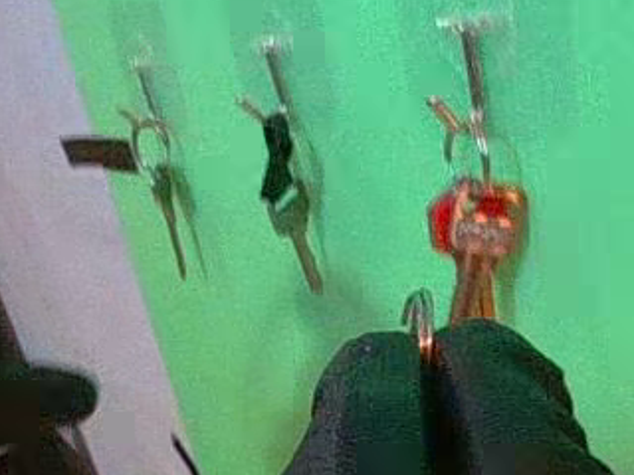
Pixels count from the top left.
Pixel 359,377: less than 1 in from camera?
no

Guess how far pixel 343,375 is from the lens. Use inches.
Roughly 3.3 in.

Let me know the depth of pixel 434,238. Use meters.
About 0.200 m from the camera.

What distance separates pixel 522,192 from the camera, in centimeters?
The depth is 18.9 cm.

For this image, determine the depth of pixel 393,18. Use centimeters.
Depth: 20.6 cm.

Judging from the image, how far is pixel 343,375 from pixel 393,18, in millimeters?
About 141 mm, straight-line.

